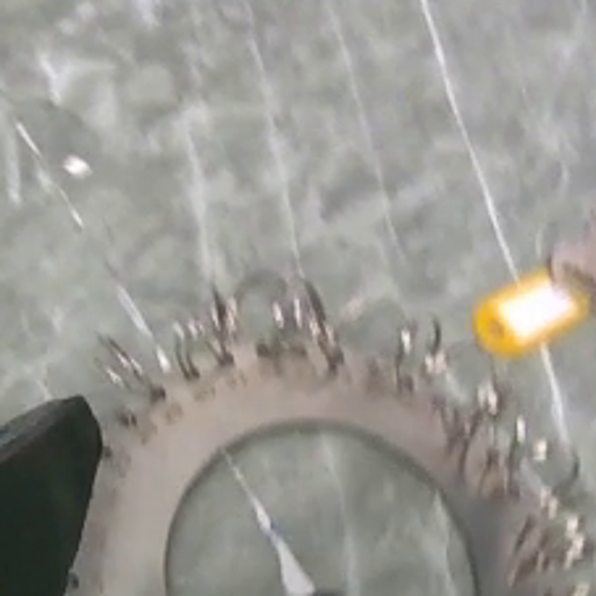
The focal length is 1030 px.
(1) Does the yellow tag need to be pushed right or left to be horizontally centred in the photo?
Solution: Left
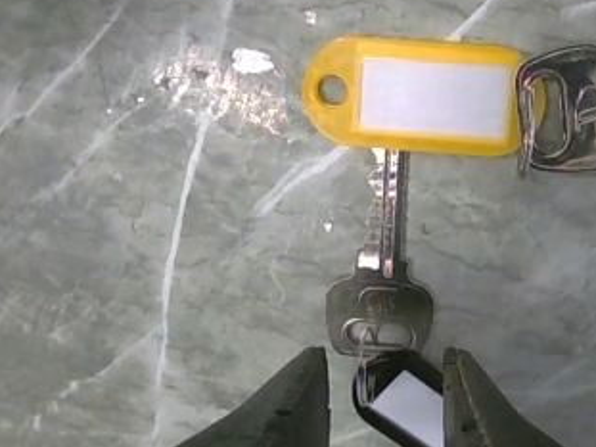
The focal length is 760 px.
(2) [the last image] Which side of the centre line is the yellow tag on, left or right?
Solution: Right
